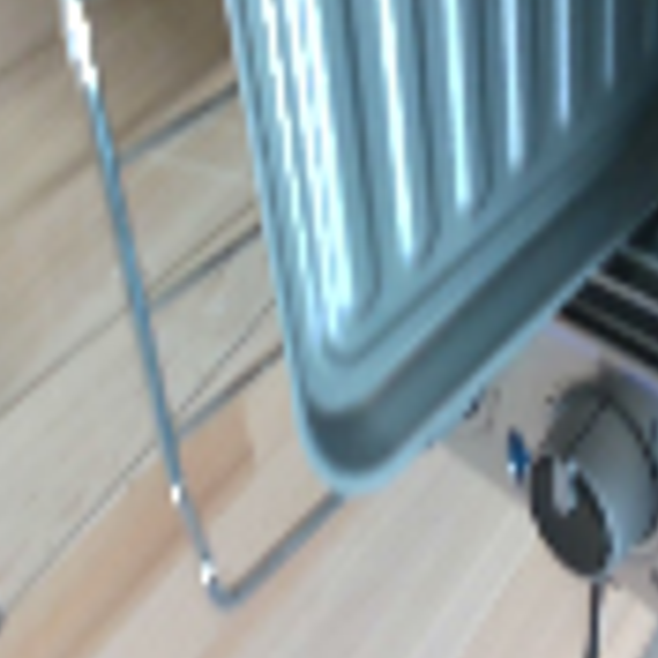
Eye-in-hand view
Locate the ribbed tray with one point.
(489, 93)
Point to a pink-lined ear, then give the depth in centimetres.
Not found
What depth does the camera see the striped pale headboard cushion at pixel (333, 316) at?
Not in frame
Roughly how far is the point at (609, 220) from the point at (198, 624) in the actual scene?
18.9 centimeters
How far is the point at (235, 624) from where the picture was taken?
36.6 centimeters
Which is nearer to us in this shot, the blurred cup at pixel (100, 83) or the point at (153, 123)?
Not in frame
